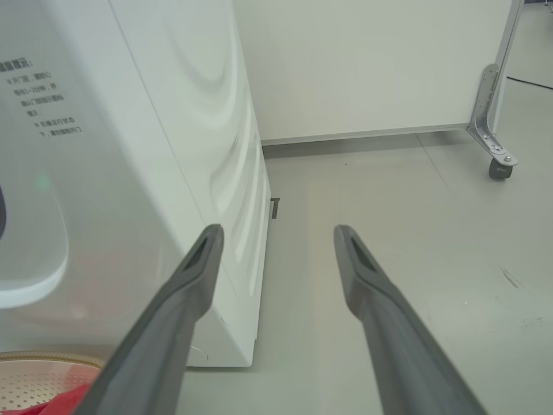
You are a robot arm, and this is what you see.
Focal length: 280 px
Report the depth value at pixel (241, 387).
Options: 0.298 meters | 0.447 meters
Answer: 0.447 meters
What's the distance from my viewpoint to pixel (364, 52)?
Options: 0.749 meters | 2.126 meters | 1.261 meters
Answer: 0.749 meters
If I'm looking through this camera, how far away is pixel (264, 342)?
Options: 0.501 meters | 0.265 meters
Answer: 0.501 meters
hey which is further back, pixel (497, 189) or pixel (297, 354)
Options: pixel (497, 189) | pixel (297, 354)
Answer: pixel (497, 189)
Measure the straight-line distance from pixel (235, 388) to pixel (497, 189).
Options: 0.537 meters | 0.777 meters | 0.372 meters | 1.124 meters
Answer: 0.777 meters
Pixel (235, 388) is how far from the camera?
Options: 1.532 meters | 0.446 meters | 0.827 meters | 0.241 meters
Answer: 0.446 meters
